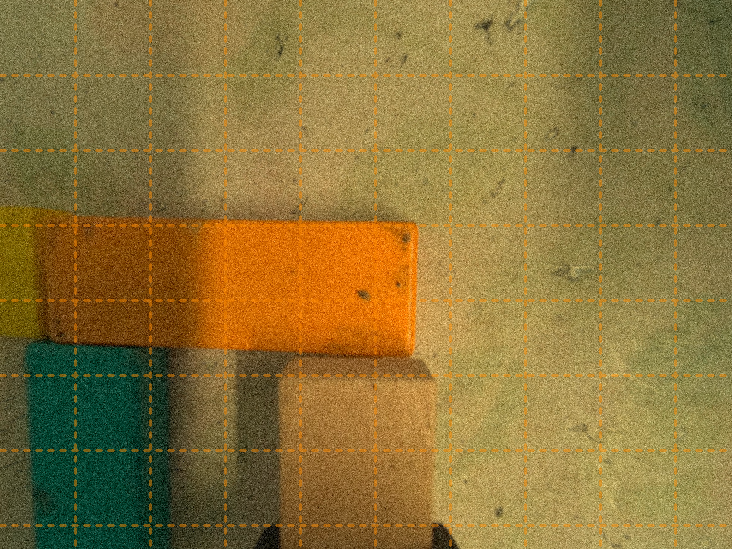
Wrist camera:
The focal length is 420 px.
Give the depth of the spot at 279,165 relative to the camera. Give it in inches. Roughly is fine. About 4 in
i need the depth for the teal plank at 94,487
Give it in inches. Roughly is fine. About 4 in
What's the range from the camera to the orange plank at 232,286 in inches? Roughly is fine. About 4 in
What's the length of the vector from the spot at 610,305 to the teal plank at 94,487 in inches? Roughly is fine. About 5 in
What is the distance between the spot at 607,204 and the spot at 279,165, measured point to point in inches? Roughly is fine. About 3 in
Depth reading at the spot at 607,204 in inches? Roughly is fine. About 4 in
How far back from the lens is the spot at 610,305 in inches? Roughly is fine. About 4 in
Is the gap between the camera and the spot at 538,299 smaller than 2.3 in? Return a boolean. False
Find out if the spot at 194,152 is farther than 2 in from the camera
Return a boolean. True
